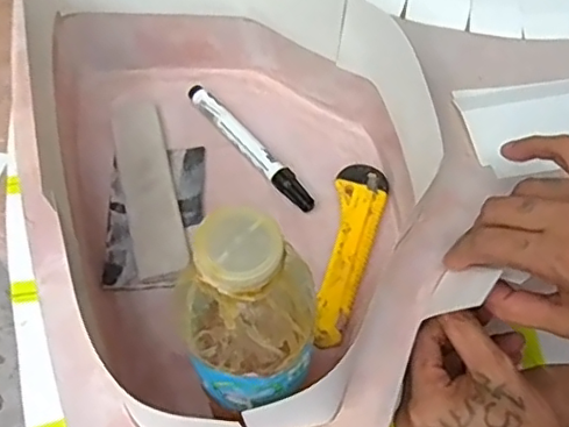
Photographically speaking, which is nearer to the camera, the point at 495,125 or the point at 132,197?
the point at 495,125

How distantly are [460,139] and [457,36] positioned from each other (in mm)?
96

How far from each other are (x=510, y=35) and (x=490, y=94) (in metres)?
0.074

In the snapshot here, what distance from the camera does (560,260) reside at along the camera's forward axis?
0.300 meters

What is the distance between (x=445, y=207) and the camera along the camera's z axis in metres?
0.399

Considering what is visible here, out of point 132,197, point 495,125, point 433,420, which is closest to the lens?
point 433,420

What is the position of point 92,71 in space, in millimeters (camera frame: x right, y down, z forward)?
(-159, -118, 545)

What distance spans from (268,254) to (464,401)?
178 millimetres

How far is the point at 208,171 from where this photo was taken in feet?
1.645

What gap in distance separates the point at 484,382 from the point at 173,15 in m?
0.345

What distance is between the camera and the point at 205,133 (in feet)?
1.701

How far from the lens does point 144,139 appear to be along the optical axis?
50.2 centimetres

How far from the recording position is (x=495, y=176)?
16.18 inches

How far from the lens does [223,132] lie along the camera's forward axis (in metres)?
0.513

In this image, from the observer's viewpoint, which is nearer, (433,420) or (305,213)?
(433,420)

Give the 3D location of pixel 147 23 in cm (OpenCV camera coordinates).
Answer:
(-10.6, -14.7, 50.7)

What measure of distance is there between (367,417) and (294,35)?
28.3 cm

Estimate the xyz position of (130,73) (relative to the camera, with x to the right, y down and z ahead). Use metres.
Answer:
(-0.127, -0.116, 0.546)

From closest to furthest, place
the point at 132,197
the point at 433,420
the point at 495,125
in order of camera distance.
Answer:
the point at 433,420 → the point at 495,125 → the point at 132,197

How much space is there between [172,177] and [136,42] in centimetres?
11.8

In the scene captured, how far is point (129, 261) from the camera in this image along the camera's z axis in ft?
1.515

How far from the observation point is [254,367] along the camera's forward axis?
0.267 m

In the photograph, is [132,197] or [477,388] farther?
[132,197]
